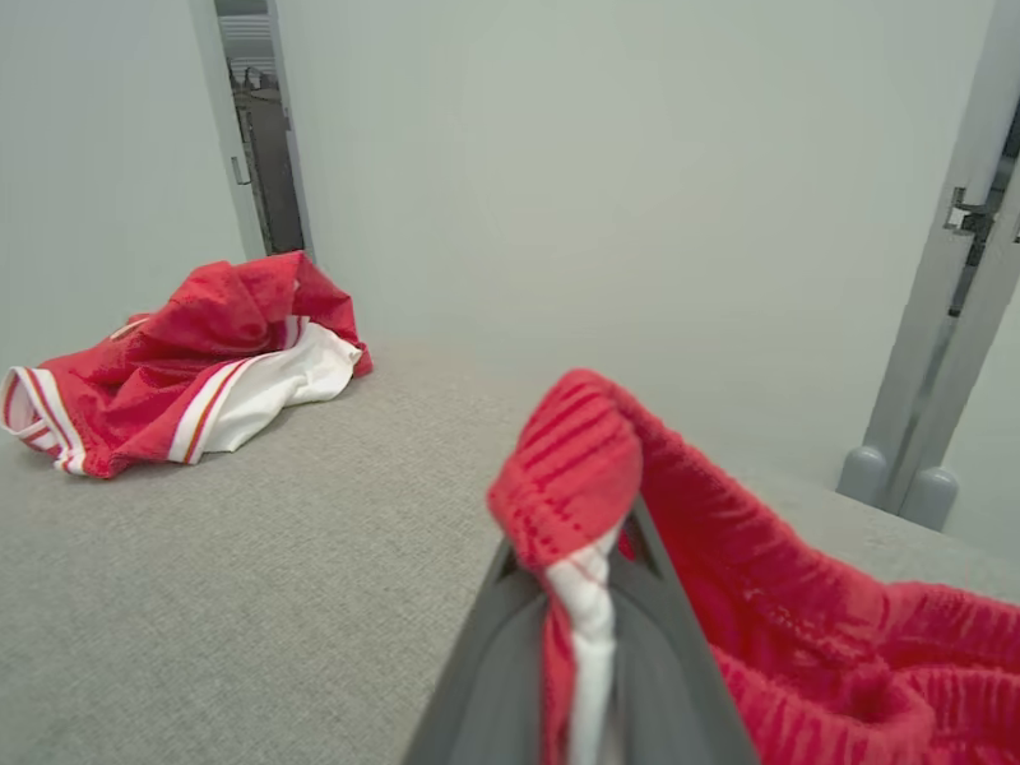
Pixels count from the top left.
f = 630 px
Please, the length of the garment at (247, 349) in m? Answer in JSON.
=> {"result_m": 0.216}
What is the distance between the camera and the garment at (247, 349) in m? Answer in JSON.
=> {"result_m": 0.423}
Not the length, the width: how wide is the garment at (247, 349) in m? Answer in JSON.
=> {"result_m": 0.095}
